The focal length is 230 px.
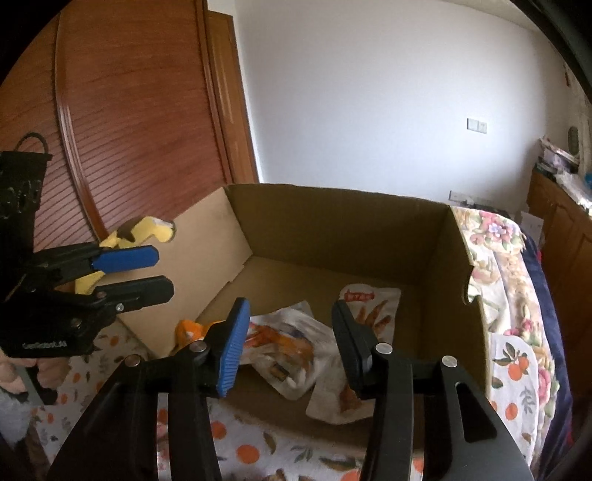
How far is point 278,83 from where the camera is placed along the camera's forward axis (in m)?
1.608

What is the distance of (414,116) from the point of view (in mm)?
1307

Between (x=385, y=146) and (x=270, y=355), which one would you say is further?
(x=385, y=146)

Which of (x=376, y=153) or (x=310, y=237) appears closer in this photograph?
(x=310, y=237)

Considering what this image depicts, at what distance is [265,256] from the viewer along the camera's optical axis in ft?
1.193

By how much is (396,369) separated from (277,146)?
2162 millimetres

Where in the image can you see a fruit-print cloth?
(237,444)

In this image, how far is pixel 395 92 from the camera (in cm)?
126.8

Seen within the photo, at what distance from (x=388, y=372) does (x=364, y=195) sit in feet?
0.686

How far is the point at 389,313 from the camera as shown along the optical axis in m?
0.226

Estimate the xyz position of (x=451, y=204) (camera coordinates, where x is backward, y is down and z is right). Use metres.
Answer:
(-1.509, -0.332, 1.332)

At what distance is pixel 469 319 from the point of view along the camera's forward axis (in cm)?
10.7

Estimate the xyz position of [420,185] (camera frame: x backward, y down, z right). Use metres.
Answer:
(-1.586, -0.483, 1.058)

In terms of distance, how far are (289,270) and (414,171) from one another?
66.34 inches

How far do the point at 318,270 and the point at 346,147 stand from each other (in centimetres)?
167.7

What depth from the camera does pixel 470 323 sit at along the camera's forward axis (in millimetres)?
104

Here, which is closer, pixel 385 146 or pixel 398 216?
pixel 398 216

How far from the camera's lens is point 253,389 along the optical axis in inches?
7.58
